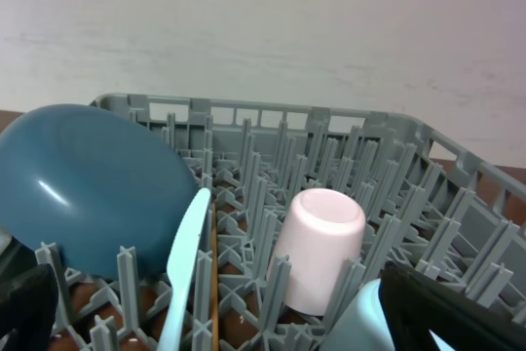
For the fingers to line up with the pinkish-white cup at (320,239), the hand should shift 74 mm right.
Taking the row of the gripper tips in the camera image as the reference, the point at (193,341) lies below it.
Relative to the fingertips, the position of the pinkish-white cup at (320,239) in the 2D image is higher.
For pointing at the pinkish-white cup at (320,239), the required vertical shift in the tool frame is down.
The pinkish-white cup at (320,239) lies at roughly 230 mm from the camera.
